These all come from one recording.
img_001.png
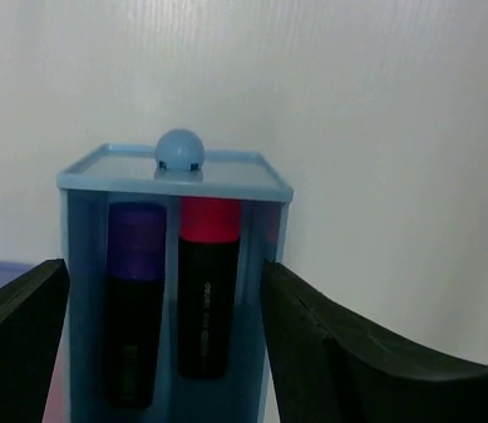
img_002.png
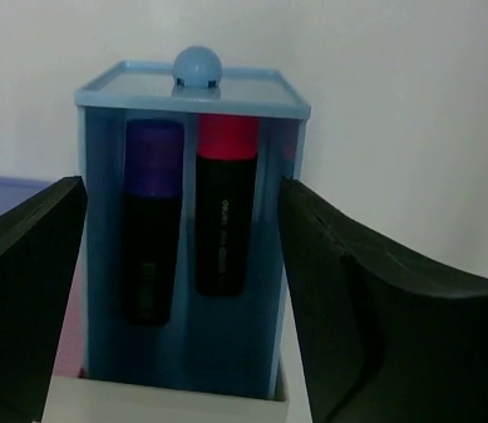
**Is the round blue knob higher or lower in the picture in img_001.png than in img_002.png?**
lower

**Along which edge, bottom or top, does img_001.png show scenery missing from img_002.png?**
top

